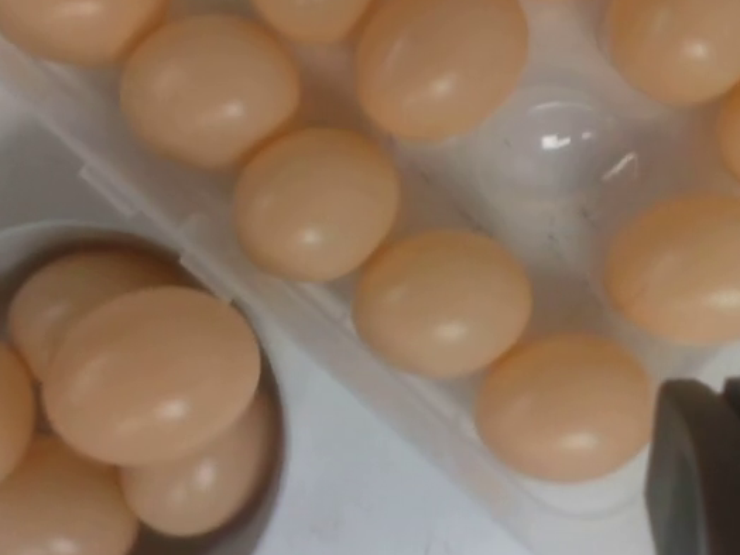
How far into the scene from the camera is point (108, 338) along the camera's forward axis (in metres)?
0.209

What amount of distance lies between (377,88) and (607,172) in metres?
0.080

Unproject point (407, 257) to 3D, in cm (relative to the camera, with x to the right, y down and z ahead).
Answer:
(1.1, -0.6, 24.7)

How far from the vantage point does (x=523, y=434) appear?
0.239m

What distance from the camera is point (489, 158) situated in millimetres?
271

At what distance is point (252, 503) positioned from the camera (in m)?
0.249

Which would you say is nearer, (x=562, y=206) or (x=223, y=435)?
(x=223, y=435)

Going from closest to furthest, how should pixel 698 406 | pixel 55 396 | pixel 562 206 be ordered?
pixel 698 406
pixel 55 396
pixel 562 206

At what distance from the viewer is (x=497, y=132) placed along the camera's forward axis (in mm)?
270

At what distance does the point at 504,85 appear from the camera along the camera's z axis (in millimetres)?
247

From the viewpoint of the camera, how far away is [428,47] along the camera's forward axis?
0.781ft

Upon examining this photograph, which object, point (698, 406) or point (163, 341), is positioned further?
point (163, 341)

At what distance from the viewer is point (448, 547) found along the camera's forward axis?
0.938 ft

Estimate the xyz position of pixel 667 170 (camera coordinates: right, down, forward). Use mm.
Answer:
(93, -34, 265)

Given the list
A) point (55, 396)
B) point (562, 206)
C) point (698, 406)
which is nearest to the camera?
point (698, 406)

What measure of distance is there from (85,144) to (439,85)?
10.6 centimetres

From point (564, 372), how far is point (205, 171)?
0.120 metres

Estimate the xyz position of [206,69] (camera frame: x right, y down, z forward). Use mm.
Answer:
(-47, -59, 246)

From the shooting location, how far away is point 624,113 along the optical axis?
26.8 cm

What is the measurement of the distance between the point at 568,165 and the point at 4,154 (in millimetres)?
186

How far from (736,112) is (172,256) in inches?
6.45

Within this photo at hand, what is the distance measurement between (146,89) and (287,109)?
0.132 feet

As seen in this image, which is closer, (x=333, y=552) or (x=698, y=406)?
(x=698, y=406)
